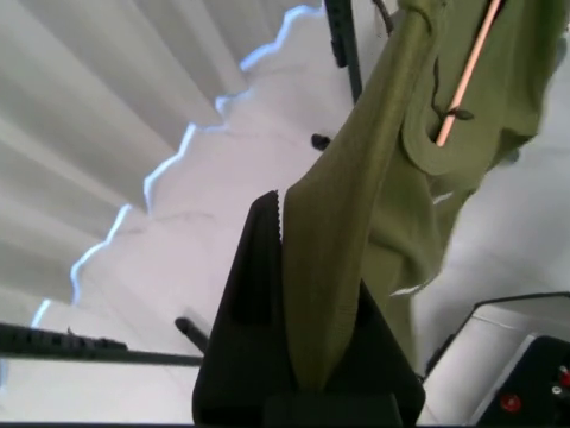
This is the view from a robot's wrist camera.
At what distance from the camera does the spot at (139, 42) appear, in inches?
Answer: 41.4
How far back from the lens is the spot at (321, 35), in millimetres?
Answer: 1458
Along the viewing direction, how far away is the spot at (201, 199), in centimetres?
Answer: 132.2
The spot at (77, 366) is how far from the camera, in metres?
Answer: 1.195
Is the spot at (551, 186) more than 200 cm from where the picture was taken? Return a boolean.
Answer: false
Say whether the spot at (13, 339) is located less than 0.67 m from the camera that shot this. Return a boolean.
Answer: true
